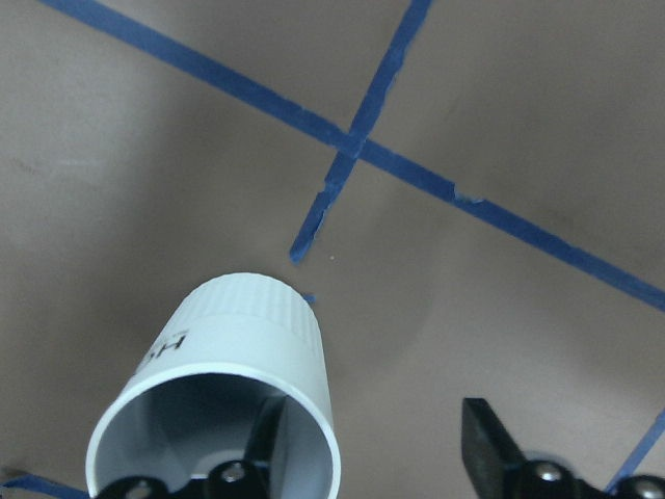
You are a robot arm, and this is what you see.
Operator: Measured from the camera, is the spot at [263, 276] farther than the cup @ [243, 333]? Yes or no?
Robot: Yes
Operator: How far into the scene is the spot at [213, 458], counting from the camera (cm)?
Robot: 21.8 centimeters
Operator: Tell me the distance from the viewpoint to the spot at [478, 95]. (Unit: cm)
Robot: 22.4 centimeters
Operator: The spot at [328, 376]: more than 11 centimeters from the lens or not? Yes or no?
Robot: Yes
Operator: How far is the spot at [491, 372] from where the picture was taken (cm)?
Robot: 26.9 centimeters
